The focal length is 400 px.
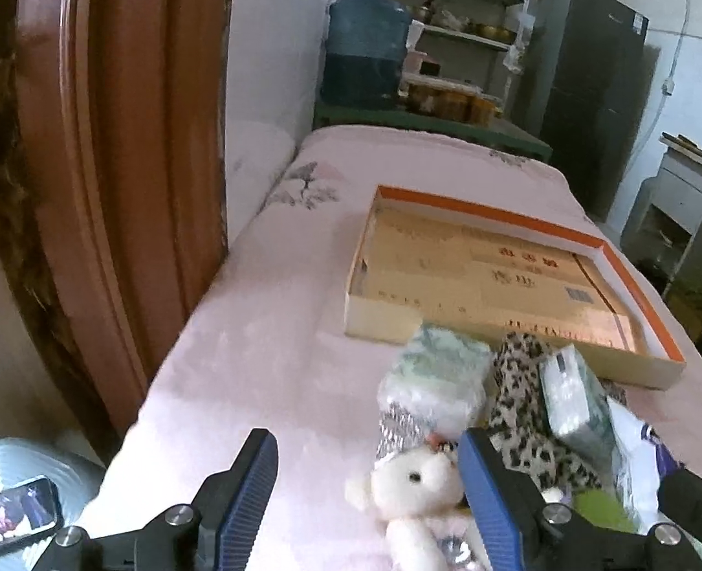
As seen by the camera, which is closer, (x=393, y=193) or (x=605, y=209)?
(x=393, y=193)

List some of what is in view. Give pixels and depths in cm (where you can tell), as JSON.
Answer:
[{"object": "phone", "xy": [15, 516]}, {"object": "leopard-print cloth", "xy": [530, 399], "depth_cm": 19.5}, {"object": "white teddy bear", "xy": [426, 535], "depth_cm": 13.0}]

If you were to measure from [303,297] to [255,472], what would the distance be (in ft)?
0.749

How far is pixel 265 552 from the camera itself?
0.150 metres

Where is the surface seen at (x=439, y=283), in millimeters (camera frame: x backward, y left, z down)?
(-346, -78, -3)

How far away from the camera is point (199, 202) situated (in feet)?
0.935

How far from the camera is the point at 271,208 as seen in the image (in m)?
0.453

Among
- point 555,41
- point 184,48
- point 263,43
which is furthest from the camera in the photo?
point 555,41

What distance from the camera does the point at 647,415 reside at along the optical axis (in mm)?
242

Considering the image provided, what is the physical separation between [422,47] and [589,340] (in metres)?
2.384

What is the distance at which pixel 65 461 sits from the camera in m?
0.358

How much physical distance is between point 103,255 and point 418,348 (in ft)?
0.773

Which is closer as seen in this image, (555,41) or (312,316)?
(312,316)

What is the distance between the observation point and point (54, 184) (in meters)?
0.227

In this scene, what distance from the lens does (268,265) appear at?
0.349 m

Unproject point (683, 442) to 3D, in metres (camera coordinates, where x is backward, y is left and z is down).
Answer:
(-0.219, -0.270, 0.118)

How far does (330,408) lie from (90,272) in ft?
0.708

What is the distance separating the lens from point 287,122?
2.127 feet
